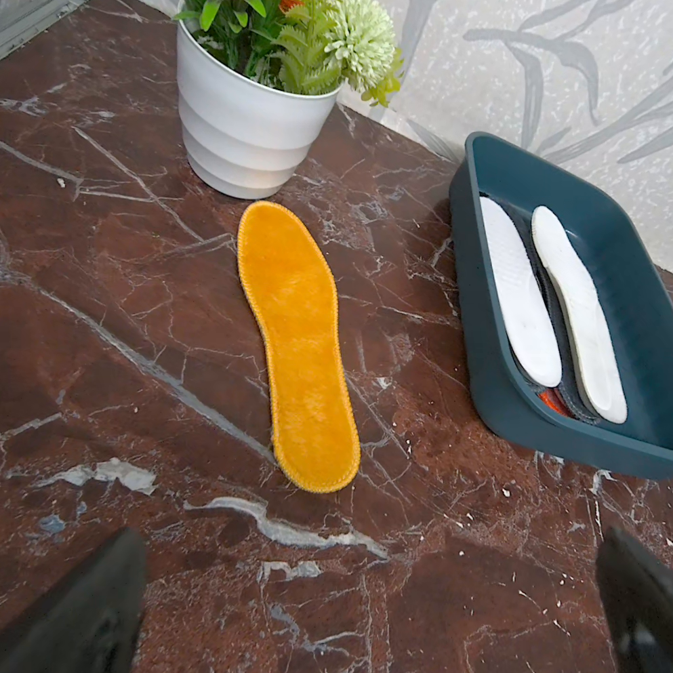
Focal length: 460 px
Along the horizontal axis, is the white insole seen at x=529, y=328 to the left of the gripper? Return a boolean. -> False
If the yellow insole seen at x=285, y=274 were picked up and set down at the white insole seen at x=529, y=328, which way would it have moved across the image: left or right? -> right
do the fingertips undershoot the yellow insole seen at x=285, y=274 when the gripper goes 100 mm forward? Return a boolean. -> True
